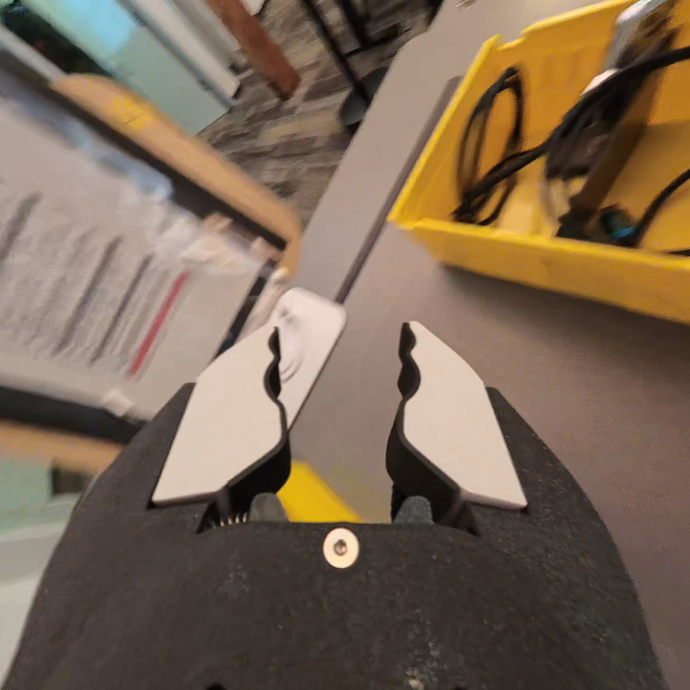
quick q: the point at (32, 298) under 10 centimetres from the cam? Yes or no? No.
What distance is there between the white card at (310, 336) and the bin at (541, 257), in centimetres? Approximately 31.7 centimetres.
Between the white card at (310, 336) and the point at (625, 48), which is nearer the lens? The point at (625, 48), I think.
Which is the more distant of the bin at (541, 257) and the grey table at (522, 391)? The grey table is more distant.
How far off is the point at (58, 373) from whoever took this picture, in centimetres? 26.5 centimetres from the camera.
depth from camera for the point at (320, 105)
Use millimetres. 2126 millimetres from the camera.
